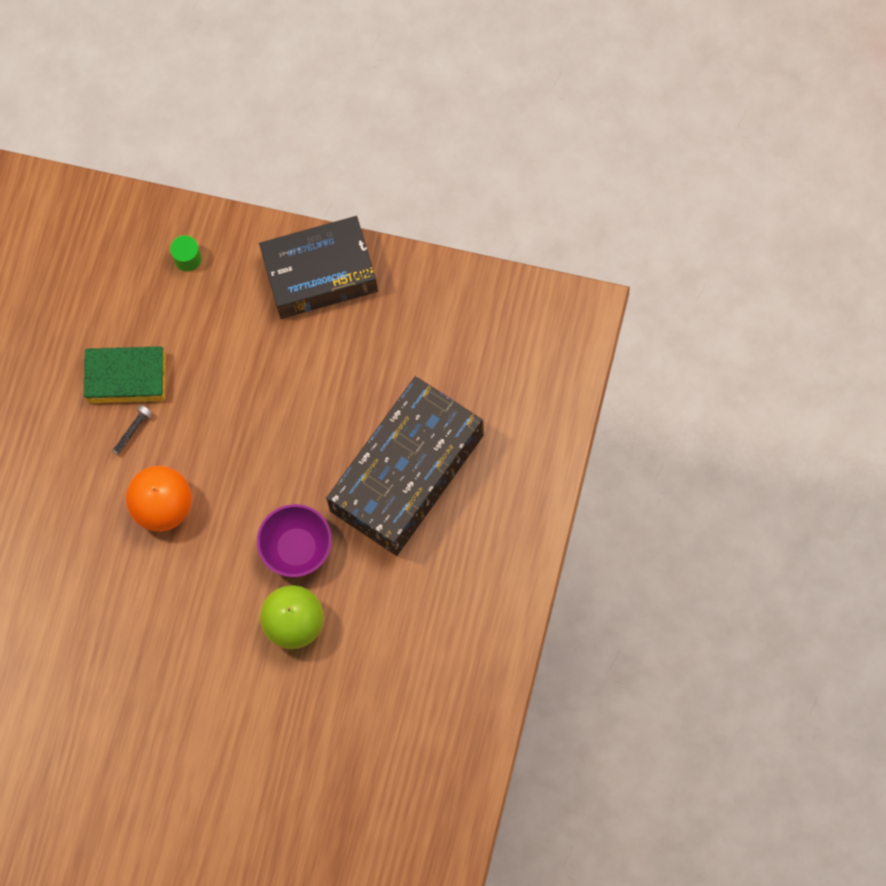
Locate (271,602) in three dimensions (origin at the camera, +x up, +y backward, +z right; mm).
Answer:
(-176, -2983, -190)

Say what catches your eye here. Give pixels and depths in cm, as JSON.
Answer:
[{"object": "bolt", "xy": [133, 428], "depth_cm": 309.9}, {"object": "bowl", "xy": [294, 540], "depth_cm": 306.0}]

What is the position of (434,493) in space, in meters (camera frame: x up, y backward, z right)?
(-0.056, -3.034, -0.009)

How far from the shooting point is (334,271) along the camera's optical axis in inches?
122.59

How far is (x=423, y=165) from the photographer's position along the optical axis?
4168 millimetres

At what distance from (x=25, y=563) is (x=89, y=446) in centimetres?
15.5

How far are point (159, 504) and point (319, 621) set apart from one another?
0.223m

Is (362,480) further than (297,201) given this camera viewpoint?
No

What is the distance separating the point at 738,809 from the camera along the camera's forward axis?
12.639 ft

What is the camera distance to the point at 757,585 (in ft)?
12.956

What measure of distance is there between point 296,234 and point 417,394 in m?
0.249

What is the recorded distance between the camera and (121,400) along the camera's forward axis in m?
3.112

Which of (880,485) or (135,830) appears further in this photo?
(880,485)

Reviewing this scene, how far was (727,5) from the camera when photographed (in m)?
4.228

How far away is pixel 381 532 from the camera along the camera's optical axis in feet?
9.845

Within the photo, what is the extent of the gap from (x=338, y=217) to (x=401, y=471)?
119.5cm

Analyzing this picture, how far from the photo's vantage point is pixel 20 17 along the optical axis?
427.1 centimetres
